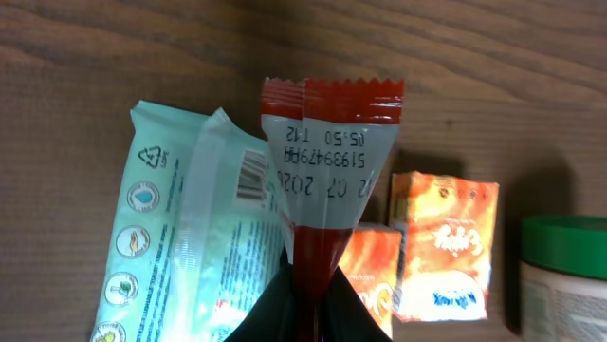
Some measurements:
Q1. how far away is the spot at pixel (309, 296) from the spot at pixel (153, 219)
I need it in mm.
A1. Straight line: 84 millimetres.

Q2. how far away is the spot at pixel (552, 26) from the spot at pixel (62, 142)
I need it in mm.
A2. Straight line: 308 millimetres.

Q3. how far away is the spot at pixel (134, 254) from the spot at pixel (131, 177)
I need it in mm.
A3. Straight line: 32 millimetres.

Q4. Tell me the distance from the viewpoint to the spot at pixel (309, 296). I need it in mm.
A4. It's about 80 millimetres away.

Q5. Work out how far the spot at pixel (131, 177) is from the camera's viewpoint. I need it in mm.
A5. 131 millimetres from the camera.

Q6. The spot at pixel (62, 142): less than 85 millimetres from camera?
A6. no

